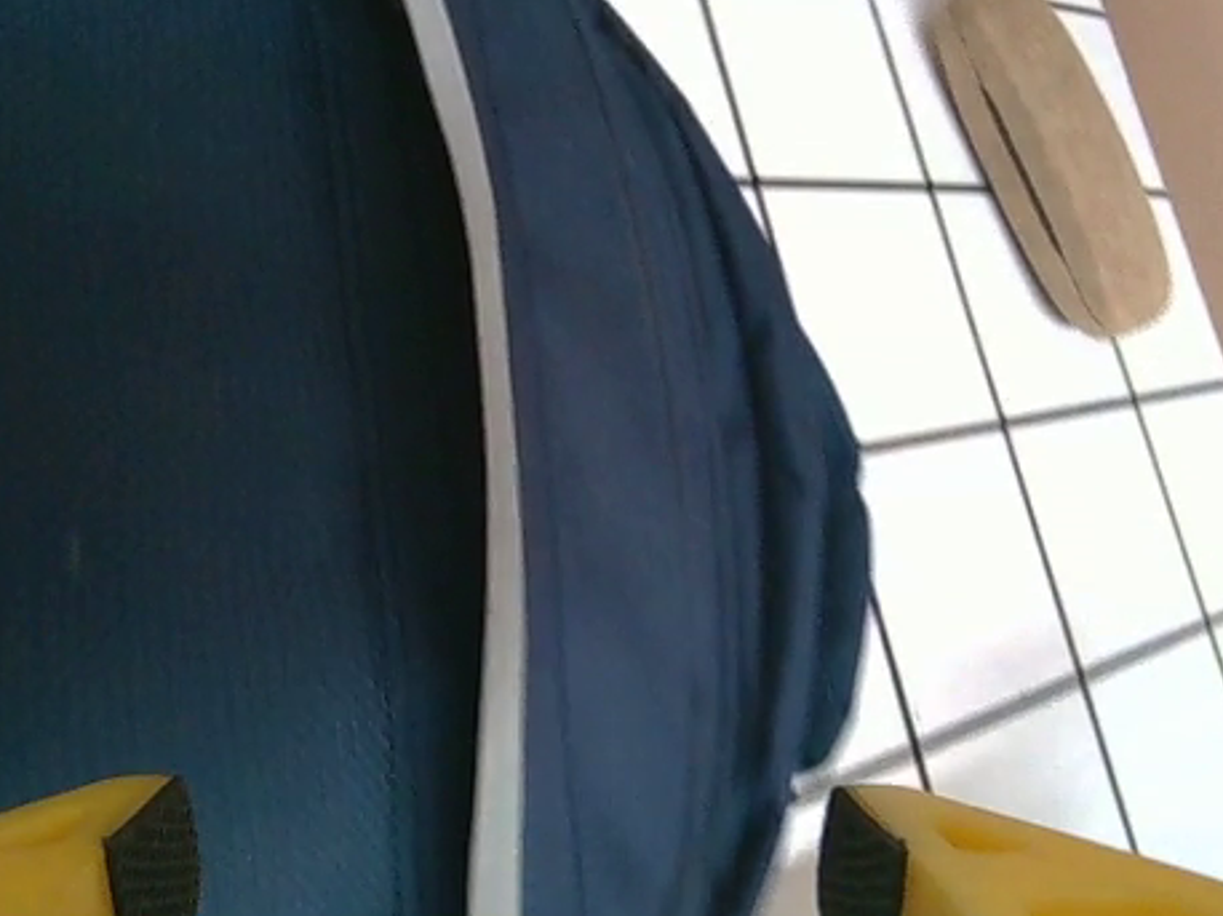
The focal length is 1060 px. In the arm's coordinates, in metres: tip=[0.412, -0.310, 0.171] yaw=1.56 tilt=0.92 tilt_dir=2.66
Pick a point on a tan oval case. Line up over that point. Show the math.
Tan oval case: at (1040, 124)
Where the gripper would land: (117, 817)
Offset right in the picture ≈ 0.319 m
Offset up in the picture ≈ 0.261 m
Picture right, in the arm's axes = (cos(yaw), sin(yaw)) = (cos(1.56), sin(1.56)) = (0.011, 1.000)
Picture up, in the arm's axes = (-sin(yaw), cos(yaw)) = (-1.000, 0.011)
Move = offset right * picture right + offset up * picture up = 0.319 * (0.011, 1.000) + 0.261 * (-1.000, 0.011) = (-0.257, 0.322) m
Goal = tip + move = (0.412, -0.310) + (-0.257, 0.322) = (0.155, 0.012) m
Length of the move = sqrt((-0.257)^2 + 0.322^2) = 0.412 m
Lined up already (within 0.02 m)? 0.412 >= 0.02, so no
